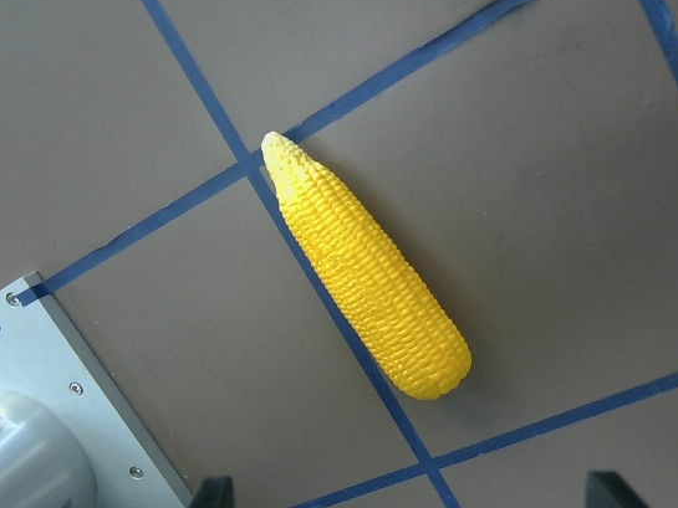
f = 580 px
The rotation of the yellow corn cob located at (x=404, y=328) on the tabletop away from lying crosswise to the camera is 52 deg.
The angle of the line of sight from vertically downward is 22 deg.
